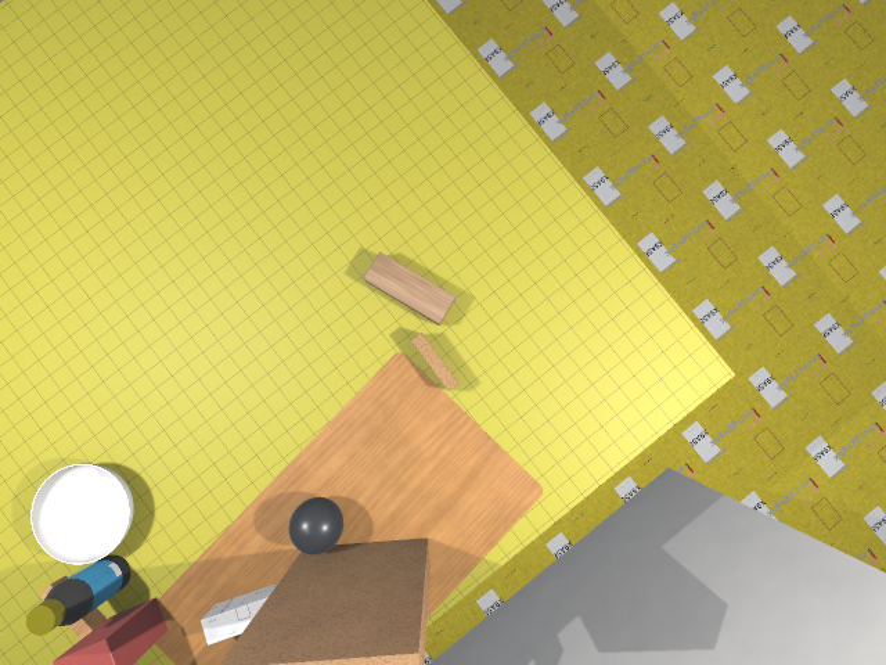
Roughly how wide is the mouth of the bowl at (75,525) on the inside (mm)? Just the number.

116

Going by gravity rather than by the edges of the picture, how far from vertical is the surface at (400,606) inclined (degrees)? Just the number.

0

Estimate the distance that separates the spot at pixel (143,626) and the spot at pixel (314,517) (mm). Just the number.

246

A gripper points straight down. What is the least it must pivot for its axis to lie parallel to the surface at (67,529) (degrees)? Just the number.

52

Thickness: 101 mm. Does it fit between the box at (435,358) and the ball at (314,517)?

yep

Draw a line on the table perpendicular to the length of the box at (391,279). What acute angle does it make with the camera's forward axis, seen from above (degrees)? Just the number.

31

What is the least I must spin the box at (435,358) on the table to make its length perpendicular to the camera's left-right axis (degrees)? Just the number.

37

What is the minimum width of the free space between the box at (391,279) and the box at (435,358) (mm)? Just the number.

20

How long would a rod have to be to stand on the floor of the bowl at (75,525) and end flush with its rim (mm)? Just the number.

29

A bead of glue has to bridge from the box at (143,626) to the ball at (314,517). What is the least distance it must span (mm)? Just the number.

199

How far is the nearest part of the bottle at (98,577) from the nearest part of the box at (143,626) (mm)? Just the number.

25

